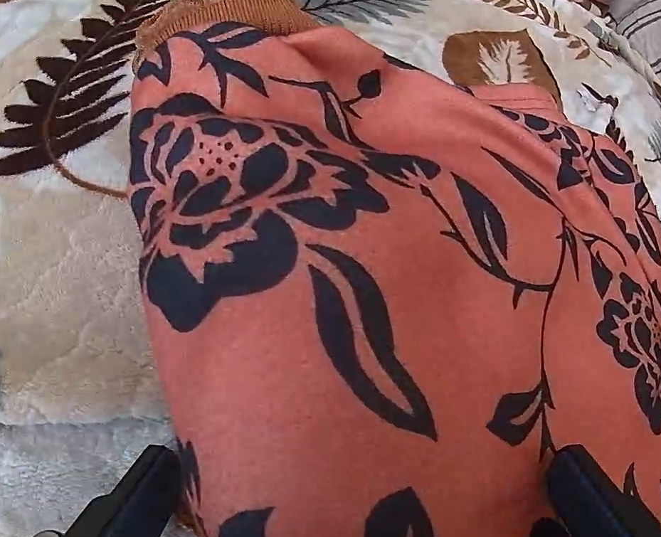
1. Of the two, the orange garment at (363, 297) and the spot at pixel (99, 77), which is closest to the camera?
The orange garment at (363, 297)
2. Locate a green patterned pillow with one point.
Not visible
